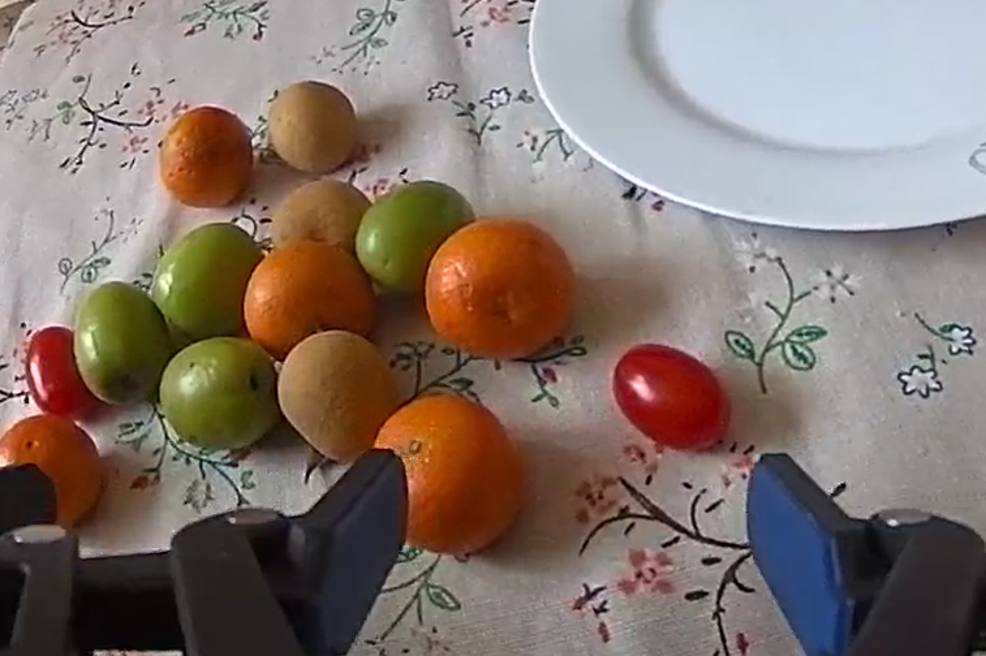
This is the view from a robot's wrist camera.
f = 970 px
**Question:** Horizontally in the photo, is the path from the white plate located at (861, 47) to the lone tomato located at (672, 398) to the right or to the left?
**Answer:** Left

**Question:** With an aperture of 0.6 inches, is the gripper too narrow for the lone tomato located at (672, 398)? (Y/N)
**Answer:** Y

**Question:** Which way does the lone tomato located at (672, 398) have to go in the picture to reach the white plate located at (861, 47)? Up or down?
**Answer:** Up

